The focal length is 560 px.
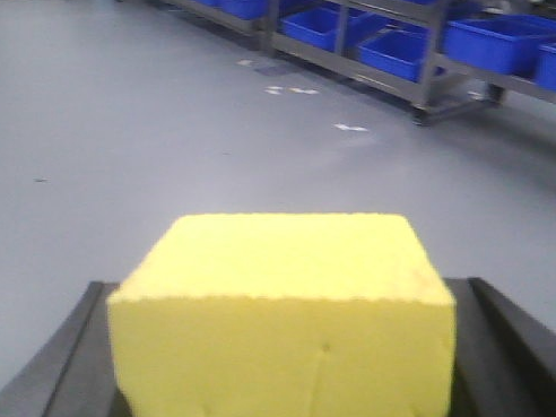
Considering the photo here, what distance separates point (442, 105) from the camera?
2.991 m

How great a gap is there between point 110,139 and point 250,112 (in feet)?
2.416

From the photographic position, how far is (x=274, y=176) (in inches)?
86.35

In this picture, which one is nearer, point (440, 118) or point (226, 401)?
point (226, 401)

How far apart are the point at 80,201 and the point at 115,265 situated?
0.400 meters

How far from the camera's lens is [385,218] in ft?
0.356

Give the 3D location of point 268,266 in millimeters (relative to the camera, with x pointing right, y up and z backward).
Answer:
(-1, -9, -89)

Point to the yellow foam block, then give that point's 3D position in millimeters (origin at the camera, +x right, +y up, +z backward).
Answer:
(286, 320), at (1, -16, -82)

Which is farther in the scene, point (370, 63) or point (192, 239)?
point (370, 63)

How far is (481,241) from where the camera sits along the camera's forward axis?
1891 mm

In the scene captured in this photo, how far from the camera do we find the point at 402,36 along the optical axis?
11.081ft

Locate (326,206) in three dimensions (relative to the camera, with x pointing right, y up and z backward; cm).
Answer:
(17.5, 0.9, -202.6)

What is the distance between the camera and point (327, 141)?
8.270 feet

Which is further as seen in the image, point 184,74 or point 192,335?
point 184,74

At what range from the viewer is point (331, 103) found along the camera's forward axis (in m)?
2.996

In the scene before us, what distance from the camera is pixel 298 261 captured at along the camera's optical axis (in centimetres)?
9.0

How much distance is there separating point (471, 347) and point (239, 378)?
0.132 feet

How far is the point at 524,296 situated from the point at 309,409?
5.714 ft
